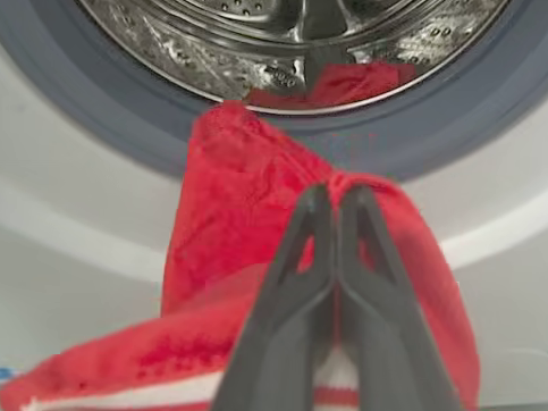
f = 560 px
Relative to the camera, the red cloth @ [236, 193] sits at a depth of 335 mm.
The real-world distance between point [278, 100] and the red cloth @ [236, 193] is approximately 144 mm.
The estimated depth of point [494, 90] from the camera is 323 mm.
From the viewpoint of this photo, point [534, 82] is 311 mm away.
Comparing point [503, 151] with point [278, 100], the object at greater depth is point [278, 100].
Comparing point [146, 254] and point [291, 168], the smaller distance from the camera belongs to point [291, 168].
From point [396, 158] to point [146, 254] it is 187 mm.
